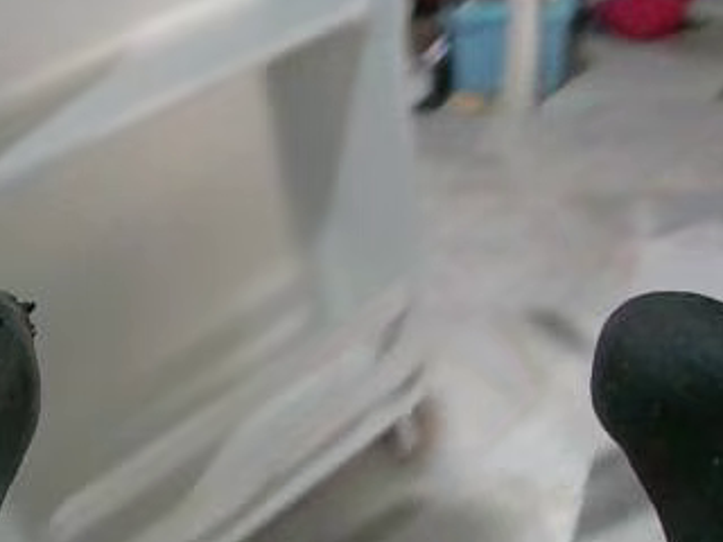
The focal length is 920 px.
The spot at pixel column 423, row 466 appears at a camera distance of 1.038 m.
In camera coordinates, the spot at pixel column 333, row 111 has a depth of 0.647 m.
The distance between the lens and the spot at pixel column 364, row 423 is 0.775 m.
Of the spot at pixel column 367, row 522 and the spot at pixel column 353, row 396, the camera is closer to the spot at pixel column 353, row 396.
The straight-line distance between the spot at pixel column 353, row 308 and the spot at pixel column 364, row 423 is 0.098 m.
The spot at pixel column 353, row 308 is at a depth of 0.767 m.
